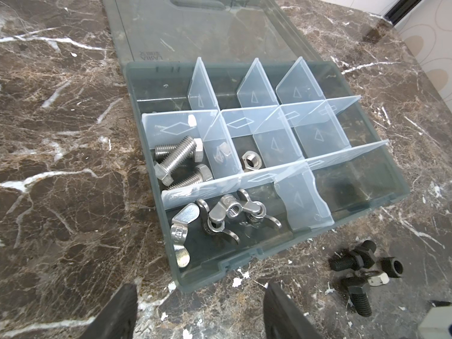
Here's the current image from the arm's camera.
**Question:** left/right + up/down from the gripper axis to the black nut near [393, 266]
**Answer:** 24.6 cm to the right; 11.9 cm down

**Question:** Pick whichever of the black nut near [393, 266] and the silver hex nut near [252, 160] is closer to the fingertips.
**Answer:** The silver hex nut

